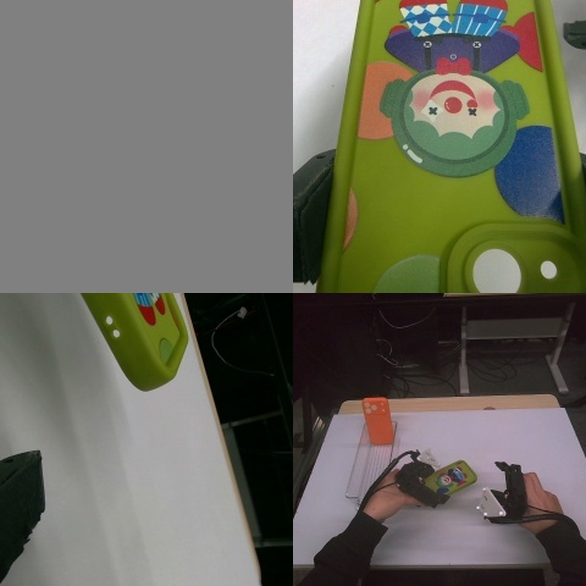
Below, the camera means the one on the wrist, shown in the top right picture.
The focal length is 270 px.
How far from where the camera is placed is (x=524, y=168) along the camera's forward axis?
0.246 ft

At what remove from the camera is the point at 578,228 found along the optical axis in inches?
2.74

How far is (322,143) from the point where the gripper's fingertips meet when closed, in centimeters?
9.0

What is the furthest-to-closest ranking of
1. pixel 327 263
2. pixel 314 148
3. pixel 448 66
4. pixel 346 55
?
pixel 346 55 > pixel 314 148 > pixel 448 66 > pixel 327 263

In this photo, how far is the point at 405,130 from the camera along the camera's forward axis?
7.8 centimetres

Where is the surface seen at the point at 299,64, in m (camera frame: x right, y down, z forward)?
(-0.096, -0.056, 0.175)

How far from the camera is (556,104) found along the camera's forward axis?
3.20 inches

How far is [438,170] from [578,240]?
0.039 metres

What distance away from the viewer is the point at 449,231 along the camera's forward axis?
6.9 centimetres

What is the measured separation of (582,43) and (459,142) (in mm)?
121

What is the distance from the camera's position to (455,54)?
88 millimetres

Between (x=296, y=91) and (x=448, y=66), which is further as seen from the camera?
(x=296, y=91)

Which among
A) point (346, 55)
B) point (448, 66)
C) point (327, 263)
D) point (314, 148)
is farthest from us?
point (346, 55)

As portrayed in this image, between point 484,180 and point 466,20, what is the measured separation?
0.058m

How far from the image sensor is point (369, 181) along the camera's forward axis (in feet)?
0.238

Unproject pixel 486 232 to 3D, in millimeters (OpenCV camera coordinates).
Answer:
(12, 22, 68)

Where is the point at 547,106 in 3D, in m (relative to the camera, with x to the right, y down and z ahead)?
(0.033, -0.012, 0.082)

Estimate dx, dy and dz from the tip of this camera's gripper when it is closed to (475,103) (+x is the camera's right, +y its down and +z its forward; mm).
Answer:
(7, -21, -33)

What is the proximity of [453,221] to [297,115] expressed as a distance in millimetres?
139

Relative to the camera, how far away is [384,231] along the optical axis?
0.225 ft

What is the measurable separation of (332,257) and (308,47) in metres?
0.163

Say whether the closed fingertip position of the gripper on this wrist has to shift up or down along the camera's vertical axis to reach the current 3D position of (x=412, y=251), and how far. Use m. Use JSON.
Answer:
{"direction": "down", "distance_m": 0.019}

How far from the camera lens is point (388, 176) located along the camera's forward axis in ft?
0.240

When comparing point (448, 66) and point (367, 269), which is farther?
point (448, 66)

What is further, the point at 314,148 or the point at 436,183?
the point at 314,148

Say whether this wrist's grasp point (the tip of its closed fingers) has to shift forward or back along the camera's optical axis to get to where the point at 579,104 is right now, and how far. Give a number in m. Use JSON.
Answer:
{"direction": "forward", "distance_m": 0.077}

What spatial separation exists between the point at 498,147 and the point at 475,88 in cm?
2.0
